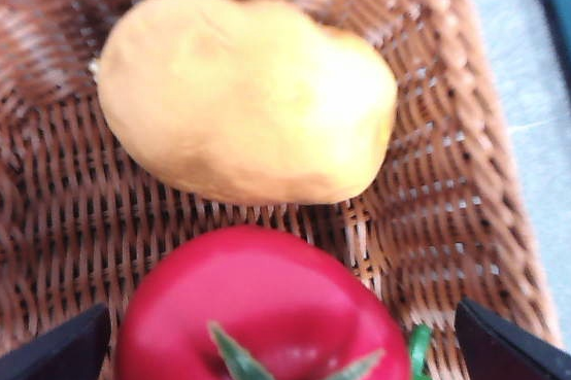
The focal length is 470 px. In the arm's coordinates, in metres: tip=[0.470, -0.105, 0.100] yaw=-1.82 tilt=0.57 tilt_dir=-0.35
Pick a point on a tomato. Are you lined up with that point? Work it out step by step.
Tomato: pixel (262, 341)
Going straight down, the gripper lands at: (288, 314)
Offset right in the picture ≈ -0.007 m
Offset up in the picture ≈ -0.006 m
Picture right, in the arm's axes = (cos(yaw), sin(yaw)) = (cos(-1.82), sin(-1.82)) = (-0.247, -0.969)
Picture up, in the arm's axes = (-sin(yaw), cos(yaw)) = (0.969, -0.247)
Move = offset right × picture right + offset up × picture up = -0.007 × (-0.247, -0.969) + (-0.006) × (0.969, -0.247) = (-0.004, 0.008) m
Target = tip + move = (0.470, -0.105) + (-0.004, 0.008) = (0.466, -0.097) m
Distance to move = √((-0.004)² + 0.008²) = 0.009 m
Lined up (within 0.02 m)? 0.009 < 0.02, so yes
